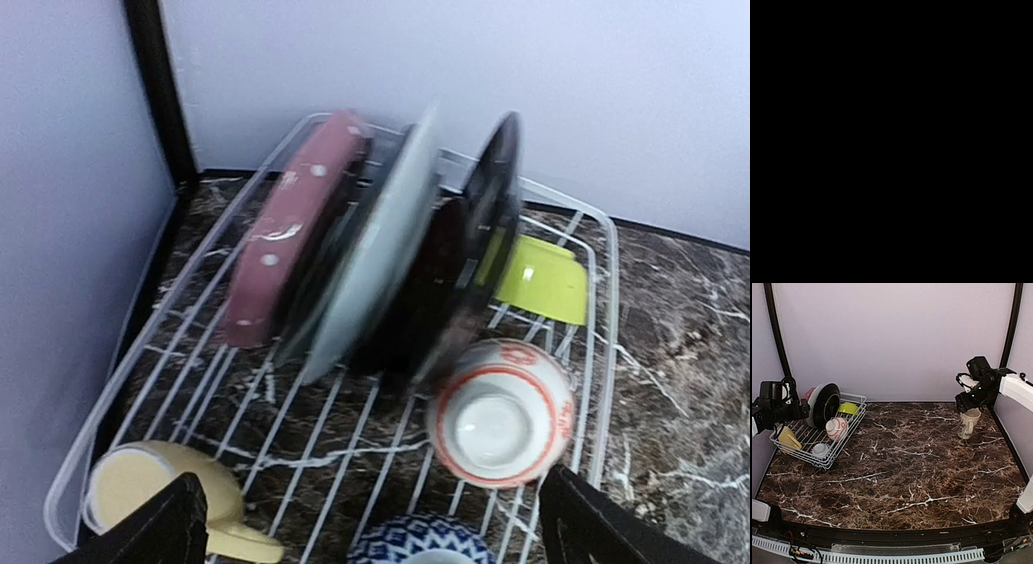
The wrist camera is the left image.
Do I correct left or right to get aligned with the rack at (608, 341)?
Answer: Right, as far as I can tell.
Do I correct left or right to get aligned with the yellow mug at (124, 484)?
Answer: Left, as far as I can tell.
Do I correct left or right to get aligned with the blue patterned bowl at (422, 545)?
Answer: Right, as far as I can tell.
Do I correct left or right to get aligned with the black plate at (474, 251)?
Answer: Right, as far as I can tell.
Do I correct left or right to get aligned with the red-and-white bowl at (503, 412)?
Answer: Right, as far as I can tell.
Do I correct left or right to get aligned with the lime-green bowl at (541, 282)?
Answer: Right, as far as I can tell.
